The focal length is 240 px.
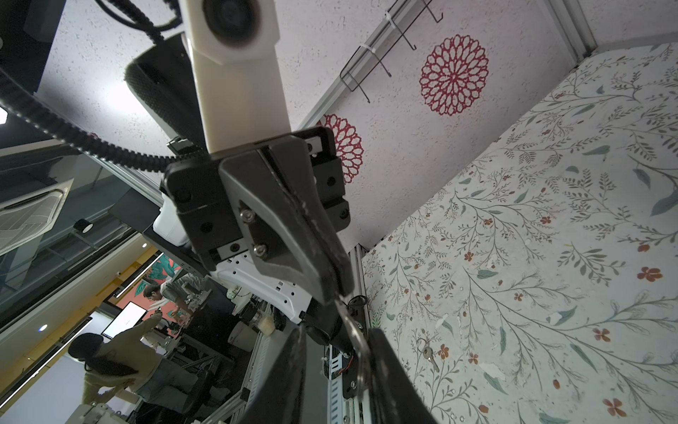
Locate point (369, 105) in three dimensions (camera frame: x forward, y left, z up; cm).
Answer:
(63.1, -8.6, 25.2)

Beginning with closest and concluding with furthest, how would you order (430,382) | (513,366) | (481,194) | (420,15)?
(513,366) → (430,382) → (481,194) → (420,15)

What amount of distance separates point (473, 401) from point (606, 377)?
5.40 inches

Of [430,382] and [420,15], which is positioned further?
[420,15]

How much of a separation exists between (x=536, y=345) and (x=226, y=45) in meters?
0.41

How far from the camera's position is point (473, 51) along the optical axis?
58.3 centimetres

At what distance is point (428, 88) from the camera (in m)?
0.61

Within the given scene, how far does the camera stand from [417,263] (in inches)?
20.88

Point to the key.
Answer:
[353,330]

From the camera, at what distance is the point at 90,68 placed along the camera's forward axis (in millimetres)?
579

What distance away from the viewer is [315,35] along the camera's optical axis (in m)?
0.56

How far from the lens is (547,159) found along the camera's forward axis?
0.44m

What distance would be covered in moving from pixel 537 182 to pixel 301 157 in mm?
490

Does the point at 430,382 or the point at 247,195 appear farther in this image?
the point at 430,382

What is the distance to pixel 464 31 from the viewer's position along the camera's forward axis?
0.57 meters

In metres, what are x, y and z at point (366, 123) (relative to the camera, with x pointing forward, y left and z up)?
(0.649, -0.081, 0.211)

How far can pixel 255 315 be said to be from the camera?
871 millimetres

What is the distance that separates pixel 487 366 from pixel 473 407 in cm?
5.0
